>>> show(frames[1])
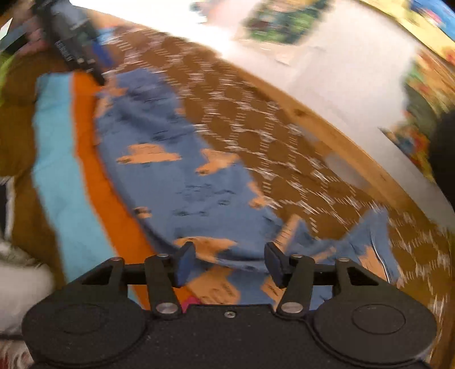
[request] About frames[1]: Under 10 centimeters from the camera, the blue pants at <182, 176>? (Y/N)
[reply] N.
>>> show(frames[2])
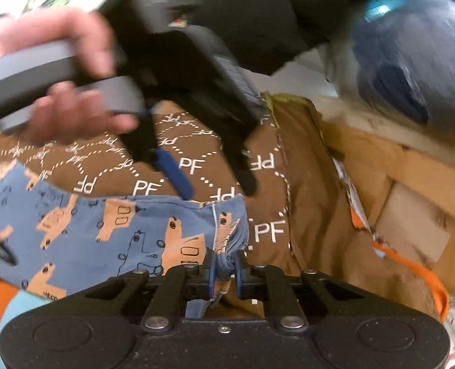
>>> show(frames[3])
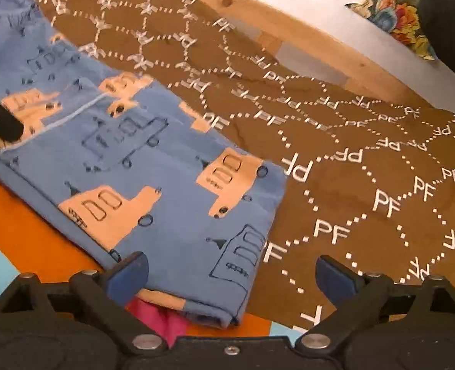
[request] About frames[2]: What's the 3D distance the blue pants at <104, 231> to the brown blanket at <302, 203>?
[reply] Around 23.6 centimeters.
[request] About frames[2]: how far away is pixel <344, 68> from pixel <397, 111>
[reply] Around 13.5 centimeters.
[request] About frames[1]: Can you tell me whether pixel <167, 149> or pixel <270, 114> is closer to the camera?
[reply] Pixel <167, 149>.
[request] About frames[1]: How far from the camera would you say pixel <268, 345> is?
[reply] Around 4.1 centimeters.
